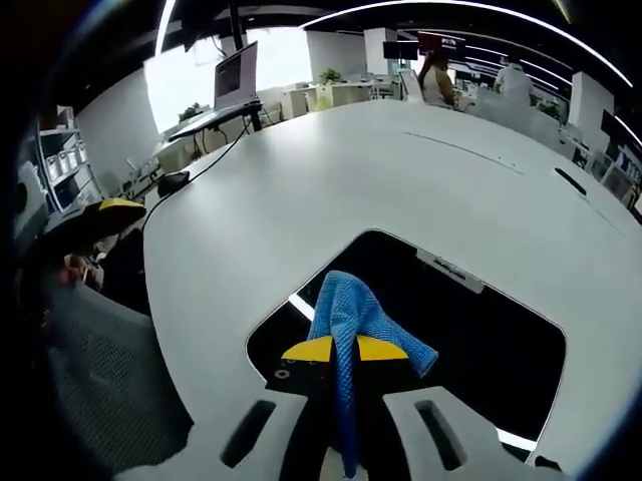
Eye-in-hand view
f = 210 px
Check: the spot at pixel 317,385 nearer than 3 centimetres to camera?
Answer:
no
